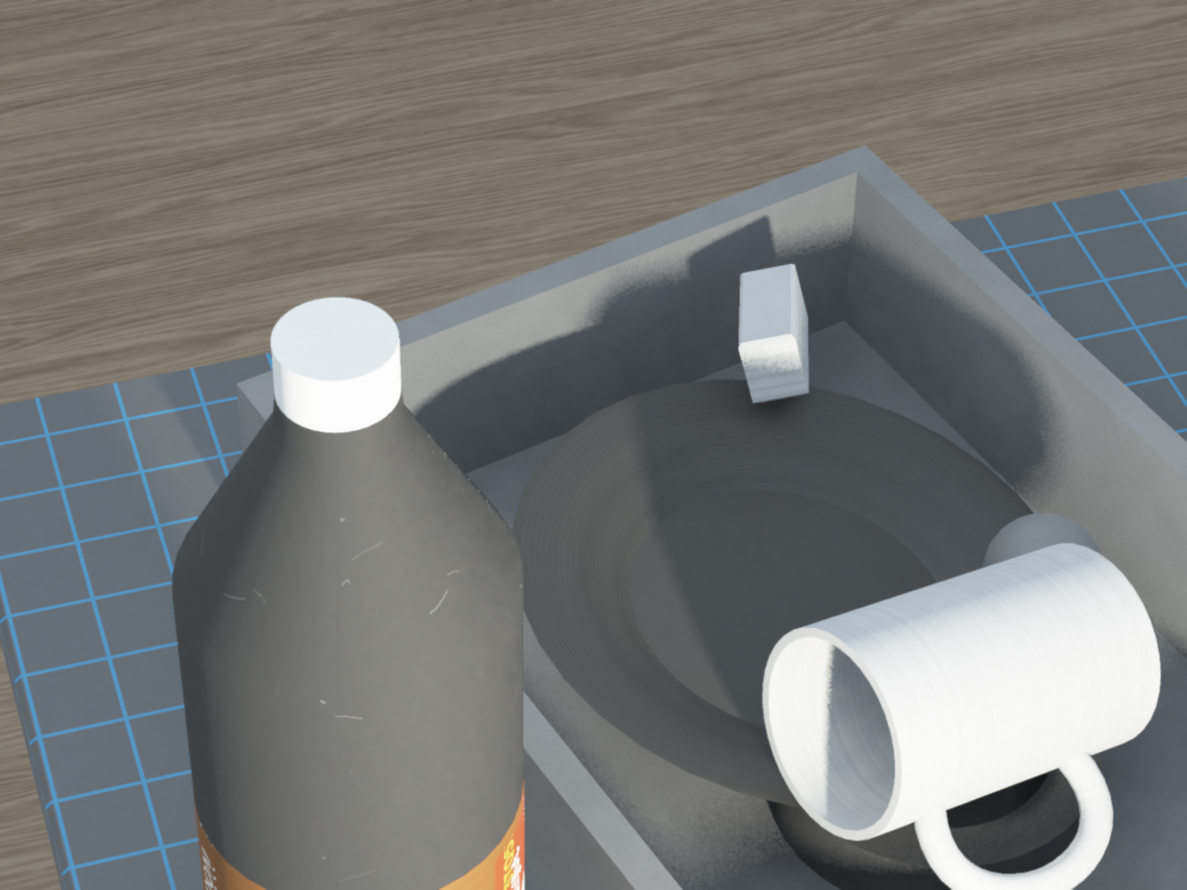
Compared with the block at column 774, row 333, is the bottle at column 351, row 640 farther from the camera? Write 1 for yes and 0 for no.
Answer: 0
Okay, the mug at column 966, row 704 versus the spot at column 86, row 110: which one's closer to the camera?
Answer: The mug at column 966, row 704.
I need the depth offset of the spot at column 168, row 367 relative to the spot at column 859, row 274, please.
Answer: About 132.6 centimeters.
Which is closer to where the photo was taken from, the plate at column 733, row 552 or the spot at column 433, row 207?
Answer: The plate at column 733, row 552.
